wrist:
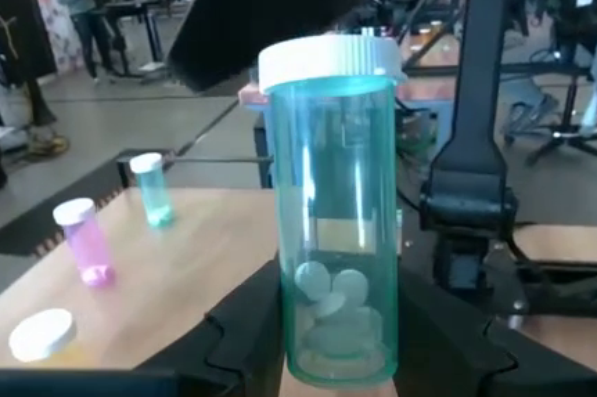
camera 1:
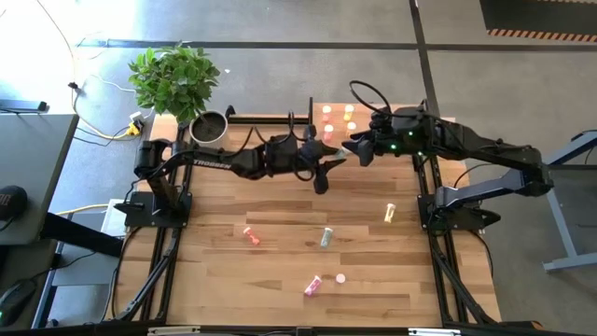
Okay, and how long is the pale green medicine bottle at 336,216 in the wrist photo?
2.6in
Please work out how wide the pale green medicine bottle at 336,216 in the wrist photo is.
1.0in
